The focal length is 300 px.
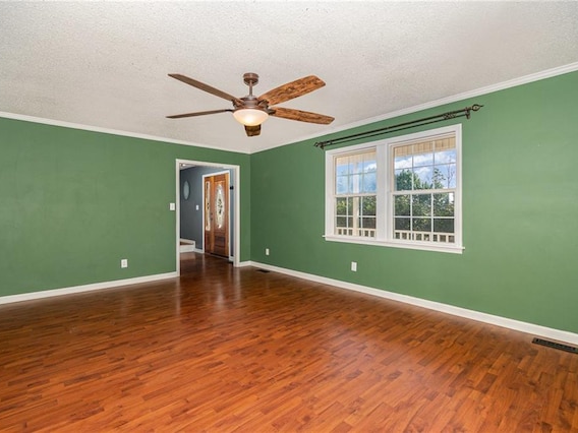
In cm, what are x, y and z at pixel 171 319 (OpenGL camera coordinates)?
(-132, -115, -334)

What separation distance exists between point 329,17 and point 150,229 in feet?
14.4

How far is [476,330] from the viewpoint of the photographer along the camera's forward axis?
123 inches

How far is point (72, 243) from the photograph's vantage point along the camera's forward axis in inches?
173

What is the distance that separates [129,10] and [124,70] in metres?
0.93

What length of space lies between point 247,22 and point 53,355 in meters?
3.06

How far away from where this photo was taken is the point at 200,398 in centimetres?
195

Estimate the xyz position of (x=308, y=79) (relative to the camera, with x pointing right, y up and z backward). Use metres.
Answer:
(0.14, 1.00, -2.22)

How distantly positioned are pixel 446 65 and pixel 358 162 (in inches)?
77.9

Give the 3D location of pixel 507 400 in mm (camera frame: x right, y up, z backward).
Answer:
(1397, -1186, -2003)

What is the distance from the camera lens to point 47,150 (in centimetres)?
418

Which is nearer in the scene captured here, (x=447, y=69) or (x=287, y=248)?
(x=447, y=69)

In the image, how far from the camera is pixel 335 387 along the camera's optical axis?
2107mm

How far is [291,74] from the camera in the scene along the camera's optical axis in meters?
2.81

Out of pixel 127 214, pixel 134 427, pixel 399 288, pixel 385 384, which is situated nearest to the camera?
pixel 134 427

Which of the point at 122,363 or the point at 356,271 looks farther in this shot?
the point at 356,271

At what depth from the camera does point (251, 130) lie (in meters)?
3.11

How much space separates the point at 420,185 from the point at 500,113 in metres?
1.10

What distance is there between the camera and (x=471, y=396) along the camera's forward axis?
2035mm

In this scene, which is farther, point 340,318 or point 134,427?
point 340,318

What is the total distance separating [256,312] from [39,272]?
3177 millimetres

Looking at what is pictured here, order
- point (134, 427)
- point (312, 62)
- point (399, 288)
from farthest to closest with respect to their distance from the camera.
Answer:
point (399, 288)
point (312, 62)
point (134, 427)

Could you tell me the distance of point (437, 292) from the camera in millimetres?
3753
